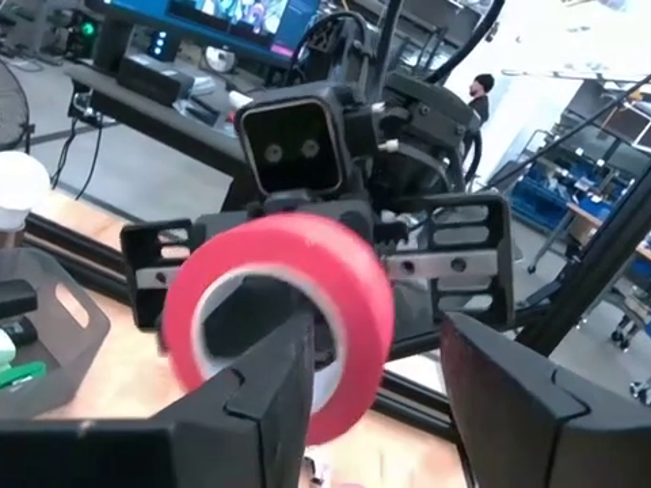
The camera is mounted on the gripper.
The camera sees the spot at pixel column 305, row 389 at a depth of 0.089 m.
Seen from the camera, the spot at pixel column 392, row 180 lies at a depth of 0.255 m.
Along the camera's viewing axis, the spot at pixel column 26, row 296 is 0.400 m out.
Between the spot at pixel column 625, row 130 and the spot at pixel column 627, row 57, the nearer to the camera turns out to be the spot at pixel column 627, row 57.
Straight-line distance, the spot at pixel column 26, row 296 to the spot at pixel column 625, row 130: 5.636 m.
